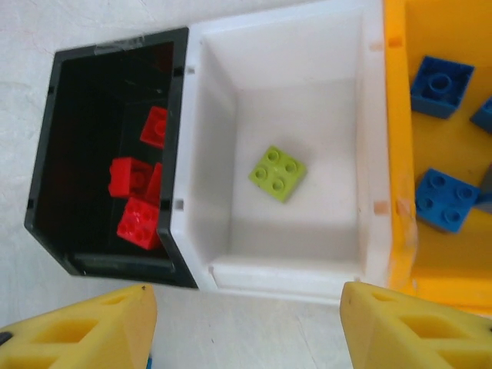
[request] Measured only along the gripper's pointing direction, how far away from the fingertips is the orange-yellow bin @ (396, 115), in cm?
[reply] 8.7 cm along the approach axis.
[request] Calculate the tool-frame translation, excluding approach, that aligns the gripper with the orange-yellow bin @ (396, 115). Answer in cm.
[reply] It's 7.7 cm to the right and 3.7 cm up.
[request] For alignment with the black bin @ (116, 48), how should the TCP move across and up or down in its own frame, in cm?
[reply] To line the gripper up with the black bin @ (116, 48) in its own frame, it should move 9.6 cm to the left and 6.6 cm up.
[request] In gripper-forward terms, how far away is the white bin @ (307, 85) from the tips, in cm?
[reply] About 19.6 cm along the axis.
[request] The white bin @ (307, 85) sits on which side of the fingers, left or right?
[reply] I'm going with right.
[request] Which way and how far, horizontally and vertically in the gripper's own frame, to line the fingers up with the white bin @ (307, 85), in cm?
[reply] To center the white bin @ (307, 85) on the tool axis, the gripper moves 5.2 cm to the right and 3.6 cm up.
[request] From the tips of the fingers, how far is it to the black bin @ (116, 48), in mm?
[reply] Distance is 212 mm.
